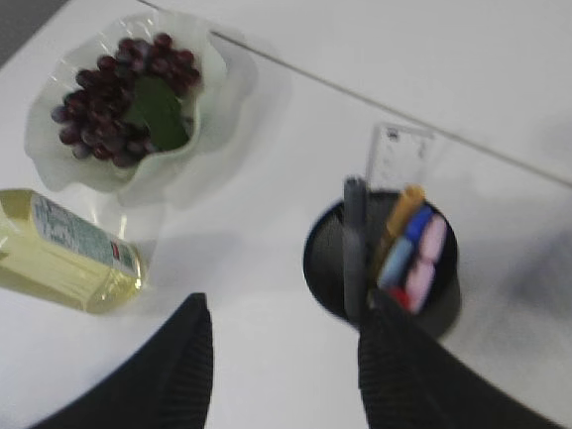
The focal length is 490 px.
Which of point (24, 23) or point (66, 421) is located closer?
point (66, 421)

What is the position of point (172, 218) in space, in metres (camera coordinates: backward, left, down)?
(-0.453, 0.105, 0.004)

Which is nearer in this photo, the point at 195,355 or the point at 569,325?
the point at 195,355

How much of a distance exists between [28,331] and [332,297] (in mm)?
330

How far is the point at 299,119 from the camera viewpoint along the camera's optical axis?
452 millimetres

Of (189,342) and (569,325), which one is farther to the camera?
(569,325)

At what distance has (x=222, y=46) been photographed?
533mm

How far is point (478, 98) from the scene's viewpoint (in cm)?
39.6

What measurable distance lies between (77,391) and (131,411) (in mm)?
392

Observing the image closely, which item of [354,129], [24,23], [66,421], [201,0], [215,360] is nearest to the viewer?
[66,421]

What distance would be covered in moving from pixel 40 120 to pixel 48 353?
0.23m

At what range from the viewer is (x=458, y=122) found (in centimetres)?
39.3

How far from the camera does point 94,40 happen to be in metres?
0.53

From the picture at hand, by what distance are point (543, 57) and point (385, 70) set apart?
127 mm

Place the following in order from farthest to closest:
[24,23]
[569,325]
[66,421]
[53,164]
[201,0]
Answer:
[24,23] → [201,0] → [53,164] → [569,325] → [66,421]

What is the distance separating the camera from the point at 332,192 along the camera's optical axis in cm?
40.6

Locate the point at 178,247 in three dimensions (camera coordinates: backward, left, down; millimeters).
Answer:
(-436, 96, 29)

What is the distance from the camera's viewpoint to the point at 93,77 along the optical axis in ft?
1.60

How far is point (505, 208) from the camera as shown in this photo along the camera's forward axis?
0.35 m

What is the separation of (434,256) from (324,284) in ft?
0.22

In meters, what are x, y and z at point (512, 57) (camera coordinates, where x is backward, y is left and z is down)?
(-0.401, -0.186, -0.129)

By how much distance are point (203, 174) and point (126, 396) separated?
39.6cm

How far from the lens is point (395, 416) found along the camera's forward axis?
0.09 metres
